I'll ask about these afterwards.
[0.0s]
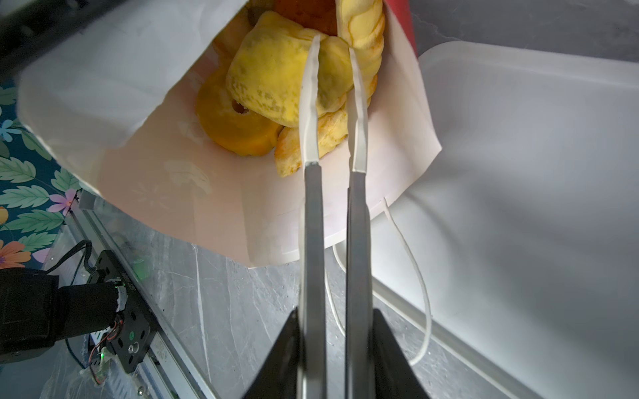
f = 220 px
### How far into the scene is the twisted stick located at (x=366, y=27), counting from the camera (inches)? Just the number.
4.9

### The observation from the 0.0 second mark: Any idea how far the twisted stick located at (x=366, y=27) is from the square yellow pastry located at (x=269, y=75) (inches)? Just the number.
2.8

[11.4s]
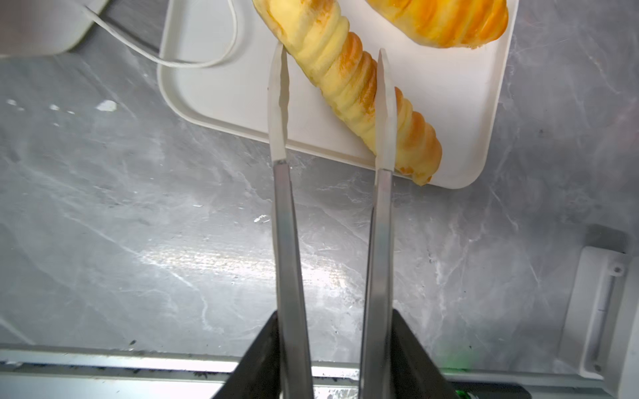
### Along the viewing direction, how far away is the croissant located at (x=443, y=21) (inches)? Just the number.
7.5

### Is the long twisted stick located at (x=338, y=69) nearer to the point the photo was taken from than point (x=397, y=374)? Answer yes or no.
No

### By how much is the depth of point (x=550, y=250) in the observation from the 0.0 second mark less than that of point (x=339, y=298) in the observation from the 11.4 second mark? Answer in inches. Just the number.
2.7

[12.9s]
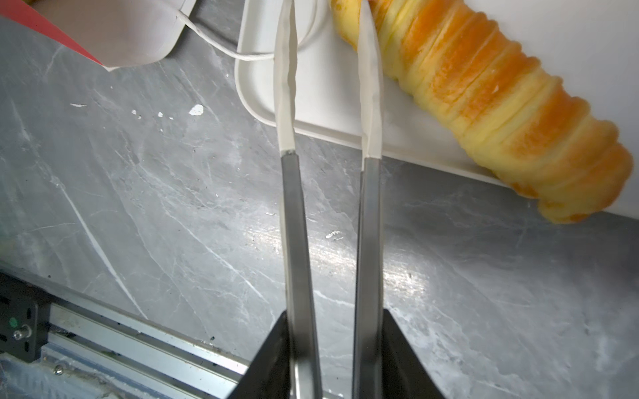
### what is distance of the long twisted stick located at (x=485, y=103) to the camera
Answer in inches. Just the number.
4.9

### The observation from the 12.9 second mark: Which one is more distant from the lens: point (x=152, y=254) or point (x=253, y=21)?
point (x=152, y=254)

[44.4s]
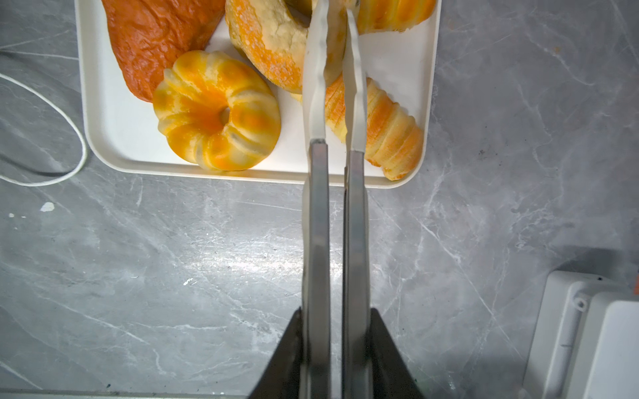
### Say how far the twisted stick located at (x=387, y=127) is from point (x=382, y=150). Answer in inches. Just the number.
0.7

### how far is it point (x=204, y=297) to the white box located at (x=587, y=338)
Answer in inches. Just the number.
14.7

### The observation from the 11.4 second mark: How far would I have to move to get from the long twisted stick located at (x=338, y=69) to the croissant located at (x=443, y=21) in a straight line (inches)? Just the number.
4.8

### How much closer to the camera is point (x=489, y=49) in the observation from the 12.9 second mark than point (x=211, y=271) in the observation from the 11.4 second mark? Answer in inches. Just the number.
3.2

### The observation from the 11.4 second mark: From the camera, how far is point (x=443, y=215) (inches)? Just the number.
9.6

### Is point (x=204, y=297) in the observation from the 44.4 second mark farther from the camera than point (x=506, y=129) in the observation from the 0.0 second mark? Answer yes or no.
Yes

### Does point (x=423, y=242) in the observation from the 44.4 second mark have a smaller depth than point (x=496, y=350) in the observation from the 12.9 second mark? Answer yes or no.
No

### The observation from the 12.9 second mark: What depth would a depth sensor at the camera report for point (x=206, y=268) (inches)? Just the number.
7.8

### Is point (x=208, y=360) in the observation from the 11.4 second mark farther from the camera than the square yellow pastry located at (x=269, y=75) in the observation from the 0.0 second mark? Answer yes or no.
Yes

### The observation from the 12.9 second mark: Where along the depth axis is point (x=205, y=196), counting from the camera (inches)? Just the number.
7.6

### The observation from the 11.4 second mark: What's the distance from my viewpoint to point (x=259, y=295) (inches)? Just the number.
8.4

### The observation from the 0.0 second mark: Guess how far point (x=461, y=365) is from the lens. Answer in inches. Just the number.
6.6

